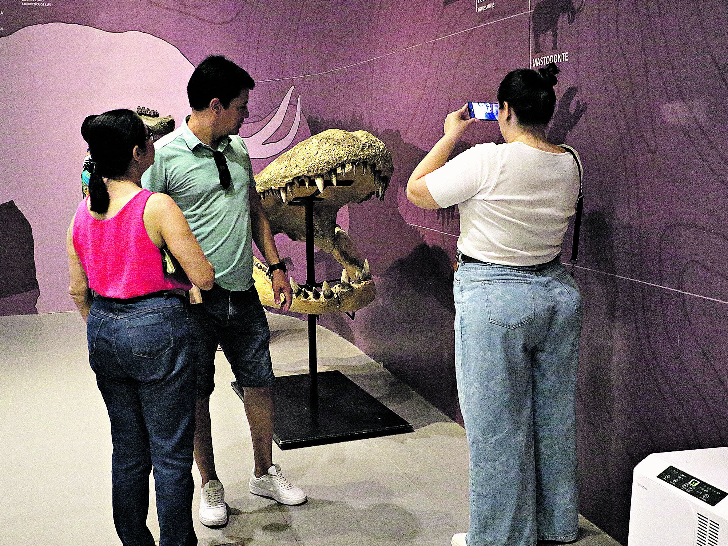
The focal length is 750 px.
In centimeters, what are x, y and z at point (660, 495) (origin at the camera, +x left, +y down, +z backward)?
(-75, 56, -190)

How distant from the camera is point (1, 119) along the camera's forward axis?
20.2 feet

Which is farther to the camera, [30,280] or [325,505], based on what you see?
[30,280]

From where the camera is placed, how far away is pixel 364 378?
456cm

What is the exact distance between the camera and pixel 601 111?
253cm

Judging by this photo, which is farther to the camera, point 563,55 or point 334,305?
point 334,305

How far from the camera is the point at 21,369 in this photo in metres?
4.78

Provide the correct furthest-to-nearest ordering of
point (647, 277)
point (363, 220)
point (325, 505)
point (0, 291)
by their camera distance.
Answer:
point (0, 291) → point (363, 220) → point (325, 505) → point (647, 277)

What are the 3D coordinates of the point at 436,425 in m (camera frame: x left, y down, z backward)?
(-0.36, 0.76, -3.77)

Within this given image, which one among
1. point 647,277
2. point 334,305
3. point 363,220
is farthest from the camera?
point 363,220

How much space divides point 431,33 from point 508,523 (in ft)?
8.22

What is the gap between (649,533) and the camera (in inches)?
77.1

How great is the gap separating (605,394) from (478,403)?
0.57m

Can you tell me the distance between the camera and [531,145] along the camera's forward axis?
2.25m

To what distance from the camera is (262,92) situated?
6191 millimetres

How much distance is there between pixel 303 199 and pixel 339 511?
1.55m

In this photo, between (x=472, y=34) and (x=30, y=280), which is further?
(x=30, y=280)

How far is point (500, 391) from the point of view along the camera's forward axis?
2.31 metres

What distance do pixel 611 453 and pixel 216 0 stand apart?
5.00 m

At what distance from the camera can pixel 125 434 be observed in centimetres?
210

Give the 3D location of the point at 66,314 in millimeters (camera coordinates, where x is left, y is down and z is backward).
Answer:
(2517, 351, -6323)

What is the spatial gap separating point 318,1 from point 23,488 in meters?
4.05

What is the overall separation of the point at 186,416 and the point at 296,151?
1.65 metres
